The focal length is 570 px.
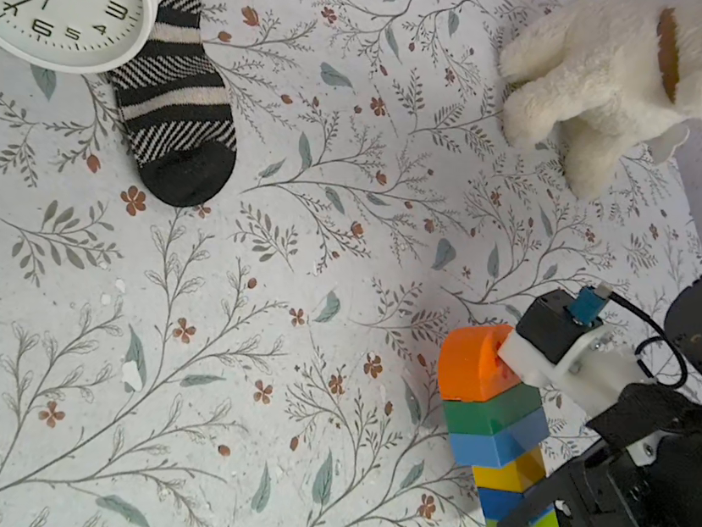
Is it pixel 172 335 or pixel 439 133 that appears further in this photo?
pixel 439 133

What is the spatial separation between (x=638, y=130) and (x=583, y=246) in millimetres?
108

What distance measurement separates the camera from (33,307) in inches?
10.66

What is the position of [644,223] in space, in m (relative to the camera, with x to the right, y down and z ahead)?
(0.305, -0.041, 0.692)

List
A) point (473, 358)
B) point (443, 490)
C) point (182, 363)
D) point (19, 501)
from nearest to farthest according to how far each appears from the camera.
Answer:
point (19, 501) → point (182, 363) → point (473, 358) → point (443, 490)

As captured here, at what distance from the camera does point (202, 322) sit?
33.1cm

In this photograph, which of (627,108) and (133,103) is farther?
(627,108)

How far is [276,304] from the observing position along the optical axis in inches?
14.44

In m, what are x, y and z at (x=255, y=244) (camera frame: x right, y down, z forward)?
(-0.065, -0.012, 0.367)

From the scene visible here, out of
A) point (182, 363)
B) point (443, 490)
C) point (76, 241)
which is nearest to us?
point (76, 241)

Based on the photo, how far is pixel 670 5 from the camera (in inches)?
21.67

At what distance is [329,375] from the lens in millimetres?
380

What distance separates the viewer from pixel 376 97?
47.4cm

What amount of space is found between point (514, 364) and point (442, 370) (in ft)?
0.150

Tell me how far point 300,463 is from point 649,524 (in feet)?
0.584

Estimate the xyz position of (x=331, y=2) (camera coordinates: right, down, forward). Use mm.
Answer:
(-20, -199, 467)

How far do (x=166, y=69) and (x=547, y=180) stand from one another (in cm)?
39.2

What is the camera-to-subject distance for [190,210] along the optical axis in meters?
0.342

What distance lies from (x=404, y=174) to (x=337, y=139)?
6.7cm

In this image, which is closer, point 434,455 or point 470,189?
point 434,455

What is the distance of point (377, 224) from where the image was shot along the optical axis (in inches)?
17.36

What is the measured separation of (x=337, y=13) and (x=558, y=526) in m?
0.381

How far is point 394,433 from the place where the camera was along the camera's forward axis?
0.403m
